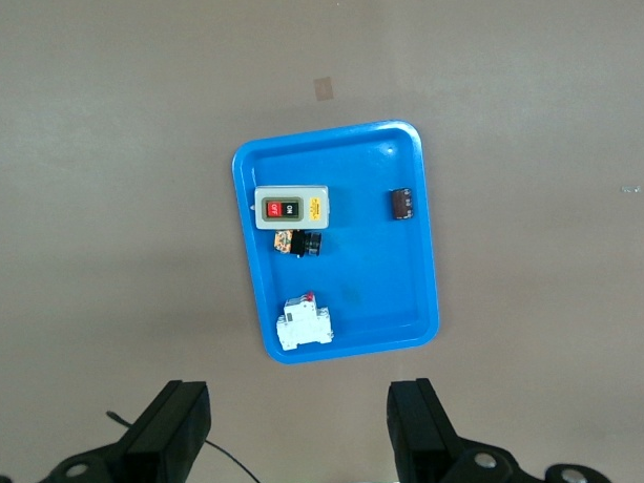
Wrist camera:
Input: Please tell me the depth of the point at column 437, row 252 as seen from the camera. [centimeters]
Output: 62 cm
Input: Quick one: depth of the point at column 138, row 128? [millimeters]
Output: 582 mm
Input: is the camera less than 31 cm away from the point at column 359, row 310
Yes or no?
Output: No
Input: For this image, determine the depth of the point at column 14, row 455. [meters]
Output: 0.68 m
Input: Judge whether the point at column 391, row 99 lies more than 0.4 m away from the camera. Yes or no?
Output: Yes
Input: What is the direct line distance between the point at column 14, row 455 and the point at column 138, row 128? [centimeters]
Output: 59 cm
